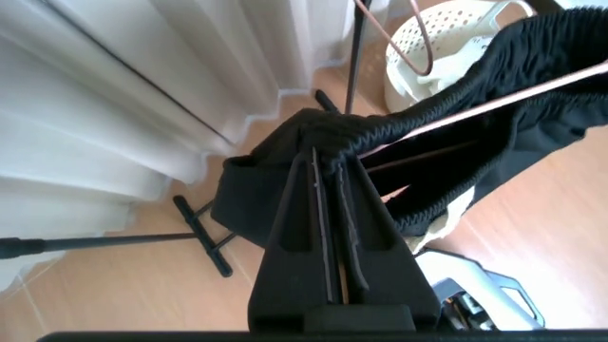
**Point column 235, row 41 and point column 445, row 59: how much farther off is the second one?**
The depth of point column 445, row 59 exceeds that of point column 235, row 41 by 28.5 cm.

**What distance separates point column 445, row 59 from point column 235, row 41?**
A straight line from point column 445, row 59 to point column 235, row 41 would be 79.5 cm long.

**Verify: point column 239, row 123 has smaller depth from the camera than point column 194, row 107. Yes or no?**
no

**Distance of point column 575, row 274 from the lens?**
The distance between the camera and point column 575, row 274 comes out to 112.5 cm.

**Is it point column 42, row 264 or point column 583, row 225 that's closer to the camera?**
Of point column 42, row 264 and point column 583, row 225, the camera is closer to point column 583, row 225.

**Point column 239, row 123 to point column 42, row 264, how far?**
The vector from point column 239, row 123 to point column 42, row 264 has a length of 113.4 cm.

